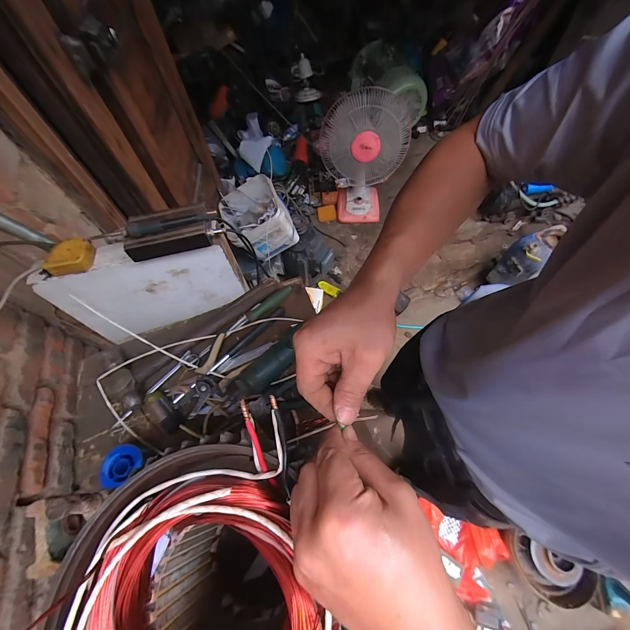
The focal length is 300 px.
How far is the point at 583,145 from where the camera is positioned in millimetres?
235

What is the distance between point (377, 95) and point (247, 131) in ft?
2.472

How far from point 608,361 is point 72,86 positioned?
0.975m

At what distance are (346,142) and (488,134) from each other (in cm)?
118.9

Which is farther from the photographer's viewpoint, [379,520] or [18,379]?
[18,379]

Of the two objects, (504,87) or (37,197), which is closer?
(37,197)

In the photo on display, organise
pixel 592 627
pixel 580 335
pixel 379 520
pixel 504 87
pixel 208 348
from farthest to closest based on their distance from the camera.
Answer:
pixel 504 87 → pixel 592 627 → pixel 208 348 → pixel 580 335 → pixel 379 520

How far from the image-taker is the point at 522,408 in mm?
232

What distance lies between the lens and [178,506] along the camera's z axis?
21.8 cm

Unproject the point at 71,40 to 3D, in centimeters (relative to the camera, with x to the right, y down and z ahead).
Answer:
(-49.3, -55.6, 60.5)

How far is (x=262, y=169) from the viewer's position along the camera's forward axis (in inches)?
61.76

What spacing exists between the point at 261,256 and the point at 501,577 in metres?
1.428

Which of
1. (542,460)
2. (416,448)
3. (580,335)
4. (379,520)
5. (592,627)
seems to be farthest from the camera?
(592,627)

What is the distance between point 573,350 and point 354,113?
1.346 meters

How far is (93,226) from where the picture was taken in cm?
78.2

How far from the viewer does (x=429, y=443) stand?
442mm

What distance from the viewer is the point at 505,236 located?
5.143 feet

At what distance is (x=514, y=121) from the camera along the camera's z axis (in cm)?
26.4

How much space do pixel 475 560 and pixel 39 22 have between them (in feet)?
6.012

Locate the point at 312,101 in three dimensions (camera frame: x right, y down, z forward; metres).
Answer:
(-0.017, -1.342, 1.875)

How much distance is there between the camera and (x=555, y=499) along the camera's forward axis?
240 millimetres

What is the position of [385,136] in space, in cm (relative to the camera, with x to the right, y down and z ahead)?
(30.8, -78.0, 130.1)

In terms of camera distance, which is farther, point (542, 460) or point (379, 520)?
point (542, 460)
